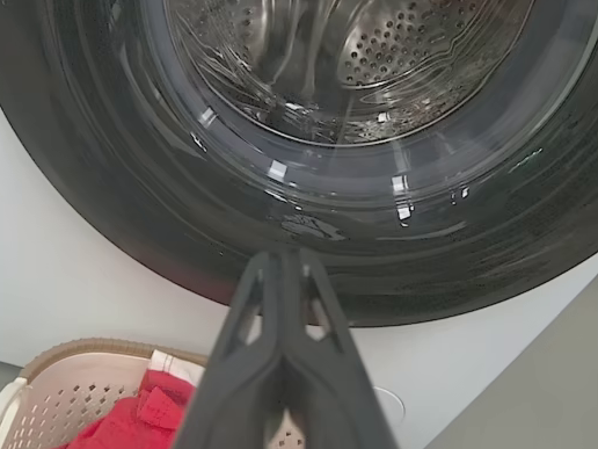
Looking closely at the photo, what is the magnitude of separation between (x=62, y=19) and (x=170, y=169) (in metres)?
0.12

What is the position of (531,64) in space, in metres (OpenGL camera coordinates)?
(0.156, 0.107, -0.370)

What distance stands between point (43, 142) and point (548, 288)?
0.40 meters

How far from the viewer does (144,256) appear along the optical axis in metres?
0.40

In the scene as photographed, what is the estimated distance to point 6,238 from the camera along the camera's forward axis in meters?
0.43

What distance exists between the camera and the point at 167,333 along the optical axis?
1.626 ft

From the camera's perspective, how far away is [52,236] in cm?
42.9

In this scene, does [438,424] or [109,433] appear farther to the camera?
[438,424]

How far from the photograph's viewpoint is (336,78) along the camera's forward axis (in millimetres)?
393

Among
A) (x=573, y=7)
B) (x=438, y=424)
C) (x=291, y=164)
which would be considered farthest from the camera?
(x=438, y=424)

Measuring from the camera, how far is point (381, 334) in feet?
1.66

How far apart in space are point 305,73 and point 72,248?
22.0 cm

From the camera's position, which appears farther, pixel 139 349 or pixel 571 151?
pixel 139 349

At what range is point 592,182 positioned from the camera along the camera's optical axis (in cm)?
36.8

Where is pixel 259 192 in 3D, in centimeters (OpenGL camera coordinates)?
(-2.8, 2.3, -40.2)

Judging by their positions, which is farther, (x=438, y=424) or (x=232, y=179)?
(x=438, y=424)

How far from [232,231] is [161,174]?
0.06 meters

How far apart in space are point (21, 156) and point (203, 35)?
149mm

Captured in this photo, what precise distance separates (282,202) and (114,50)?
0.15 meters

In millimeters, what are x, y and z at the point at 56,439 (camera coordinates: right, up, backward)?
(-193, -170, -471)

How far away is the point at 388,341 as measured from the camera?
1.680 feet

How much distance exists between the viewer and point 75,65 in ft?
1.06

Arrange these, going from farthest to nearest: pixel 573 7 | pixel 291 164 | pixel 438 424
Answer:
pixel 438 424 > pixel 291 164 > pixel 573 7
